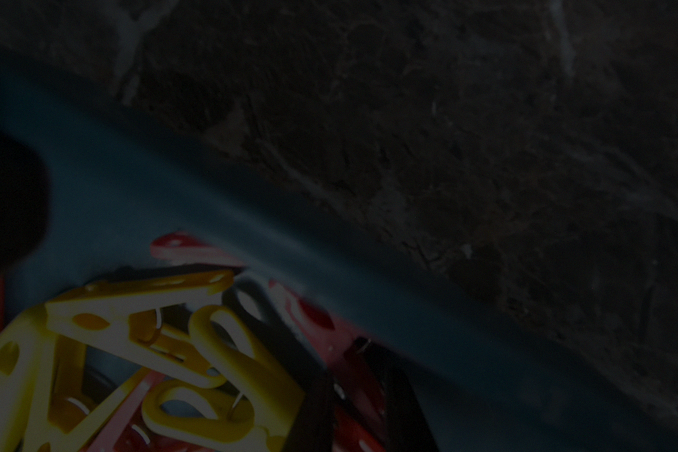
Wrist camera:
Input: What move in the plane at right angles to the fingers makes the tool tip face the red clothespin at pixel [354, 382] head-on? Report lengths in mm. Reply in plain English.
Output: You point straight at the red clothespin at pixel [354, 382] after moving 0 mm left and 1 mm up.
